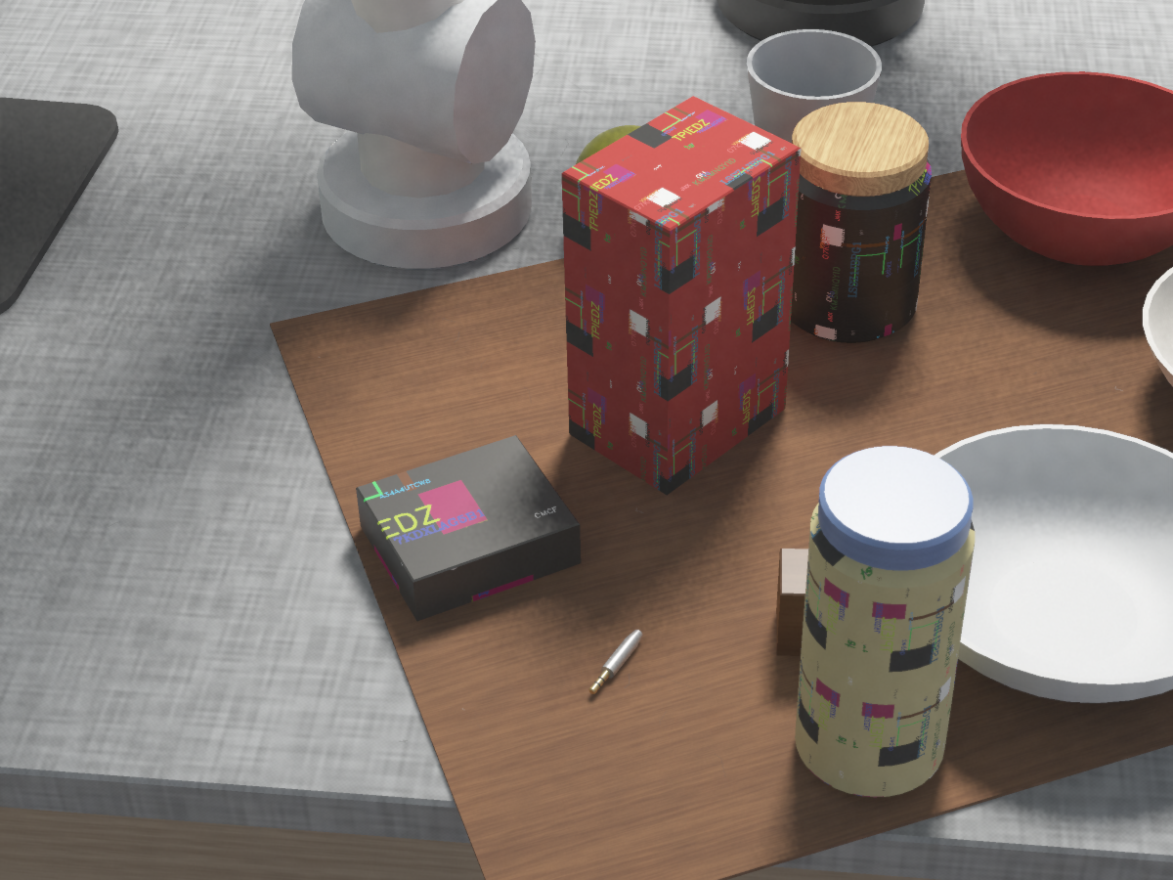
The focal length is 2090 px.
From the viewpoint of this shot, is the plug at (617, 659) under 0.4 m away?

nope

Can you tell if the spot at pixel (800, 16) is closer to the camera than the box at (678, 289)?

nope

How far is the bowl at (1069, 562) from me, looking through this camera?

~1.003 m

What's nearer the camera in this picture, the spot at pixel (32, 105) or the spot at pixel (179, 827)?

the spot at pixel (32, 105)

Which is farther out, the spot at pixel (952, 540) or the spot at pixel (34, 247)?

the spot at pixel (34, 247)

Estimate, in the real 3D scene, the distance from the plug at (617, 659) to the box at (678, 289).

~0.173 m

Distance between the spot at pixel (952, 540) and the bowl at (1069, 562) please

~0.216 m

Estimate how far from the lens the spot at pixel (546, 797) is.

~0.905 m

